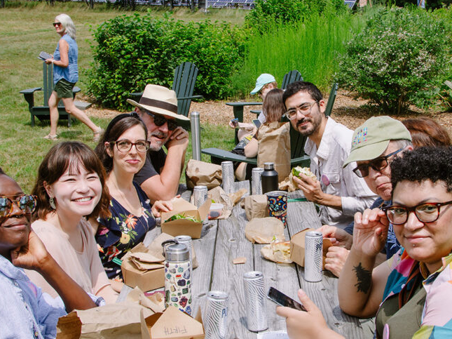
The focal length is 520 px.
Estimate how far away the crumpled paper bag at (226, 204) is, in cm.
372.5
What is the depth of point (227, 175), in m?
4.180
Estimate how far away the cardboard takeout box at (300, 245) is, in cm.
268.0
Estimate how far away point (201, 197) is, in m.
3.586
